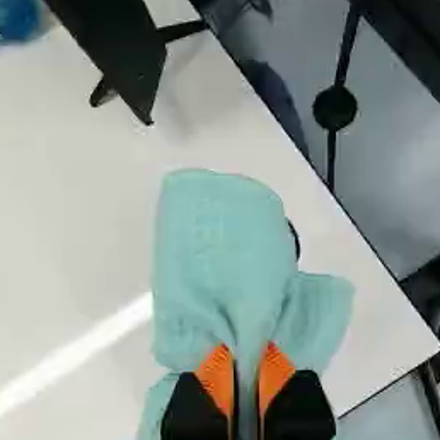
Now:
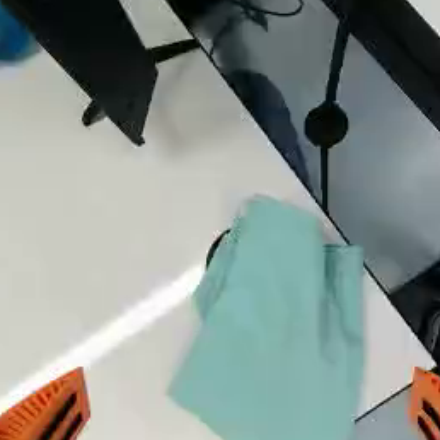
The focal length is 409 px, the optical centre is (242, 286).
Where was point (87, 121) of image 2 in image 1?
[95, 103]
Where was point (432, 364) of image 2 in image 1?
[438, 347]
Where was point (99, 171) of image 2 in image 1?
[106, 153]
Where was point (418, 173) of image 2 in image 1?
[423, 164]
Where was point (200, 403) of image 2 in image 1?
hidden
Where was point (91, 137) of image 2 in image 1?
[97, 120]
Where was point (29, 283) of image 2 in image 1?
[36, 265]
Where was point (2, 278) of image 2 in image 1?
[9, 260]
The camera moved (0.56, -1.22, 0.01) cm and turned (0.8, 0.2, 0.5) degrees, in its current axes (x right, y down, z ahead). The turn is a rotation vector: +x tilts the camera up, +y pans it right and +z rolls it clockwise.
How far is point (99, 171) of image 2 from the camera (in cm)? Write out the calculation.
In image 1: (106, 153)
Lens distortion: small
Without the rotation = (106, 153) rotated by (-0.8, -0.2, -0.5) degrees = (104, 160)
Parallax in y = 160 − 171 = -11 px
Pixels from centre = 160 − 286 = -126 px
Depth = (focal length × move down − pixels from centre × move ahead) ÷ parallax = (409 × (-1.22) − (-126) × 0.01) ÷ (-11) = (-498.98 − (-1.26)) ÷ (-11) = -497.72 ÷ (-11) = 45.2 cm
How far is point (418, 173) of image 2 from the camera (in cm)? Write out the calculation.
In image 1: (423, 164)
Lens distortion: small
Without the rotation = (423, 164) rotated by (-0.8, -0.2, -0.5) degrees = (420, 169)
Parallax in y = 169 − 173 = -4 px, too small to triangulate
Depth by eye ≈ 117.2 cm
